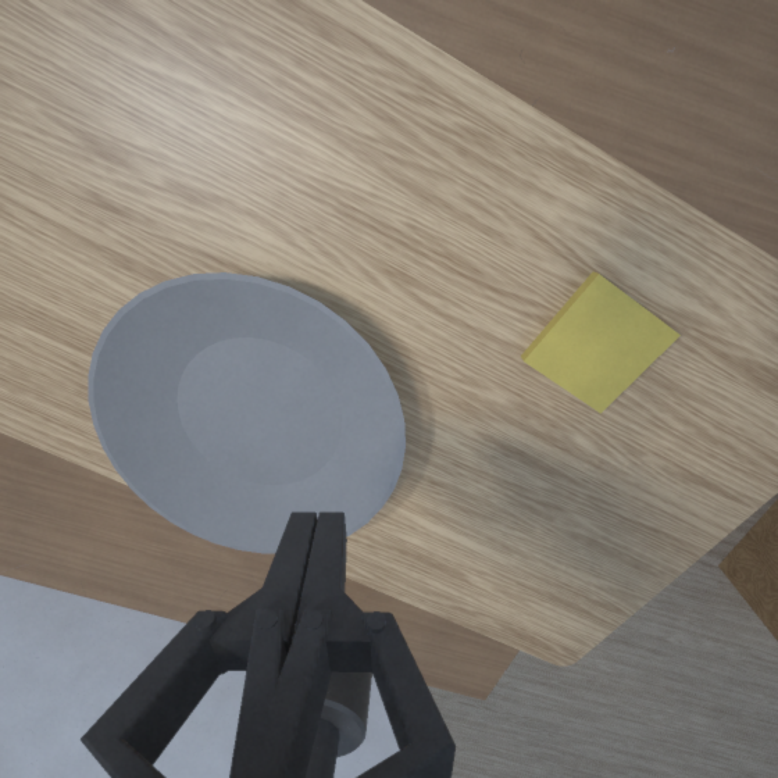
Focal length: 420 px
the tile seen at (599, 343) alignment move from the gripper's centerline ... right 127 millimeters, up 22 millimeters
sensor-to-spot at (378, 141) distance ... 189 millimeters
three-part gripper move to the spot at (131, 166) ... left 102 millimeters, up 100 millimeters, forward 128 millimeters
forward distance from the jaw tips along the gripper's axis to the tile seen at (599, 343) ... 101 millimeters
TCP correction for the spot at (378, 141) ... right 16 millimeters, up 110 millimeters
